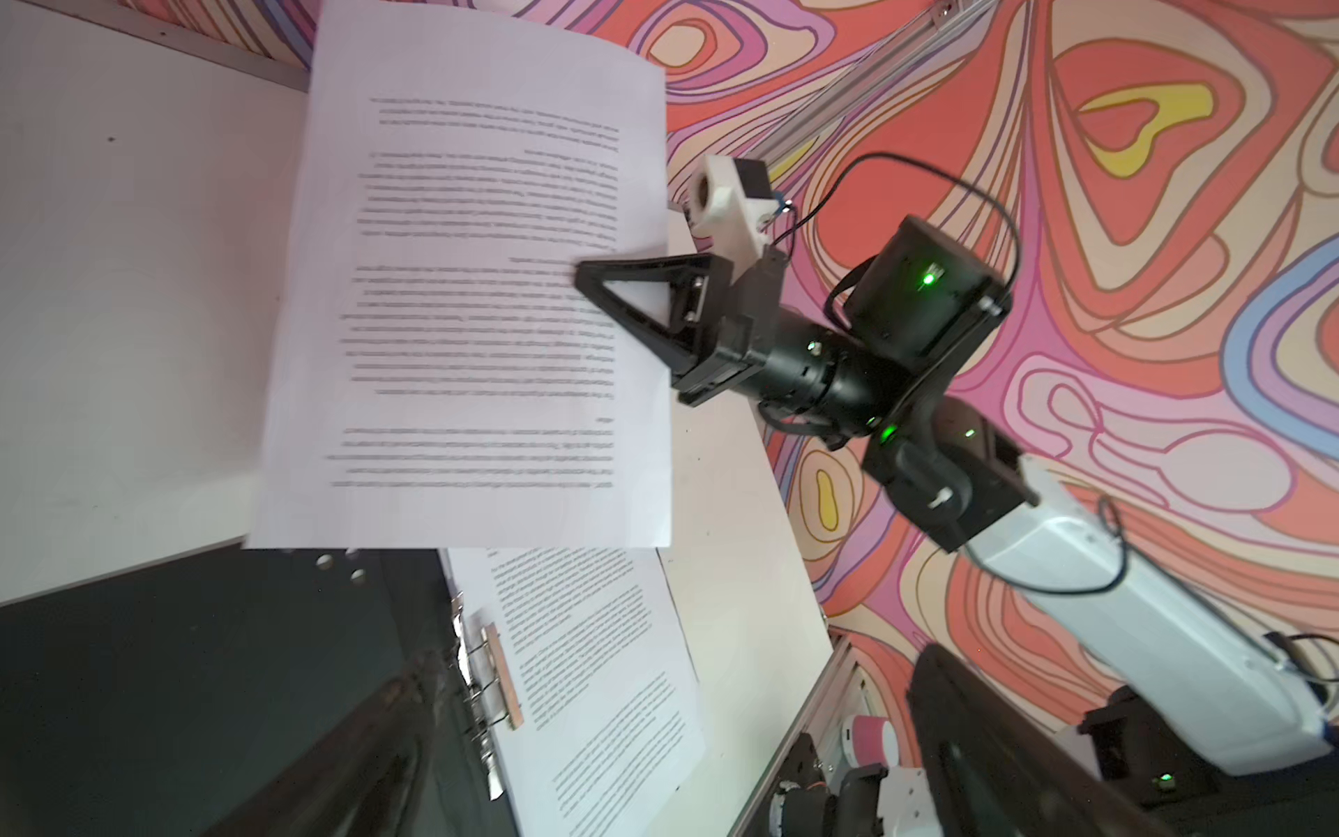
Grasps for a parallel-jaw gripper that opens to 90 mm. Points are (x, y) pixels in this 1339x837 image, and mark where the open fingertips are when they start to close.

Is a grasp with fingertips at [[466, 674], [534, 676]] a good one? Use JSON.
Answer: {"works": true}

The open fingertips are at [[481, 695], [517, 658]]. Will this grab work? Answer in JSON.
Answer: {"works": true}

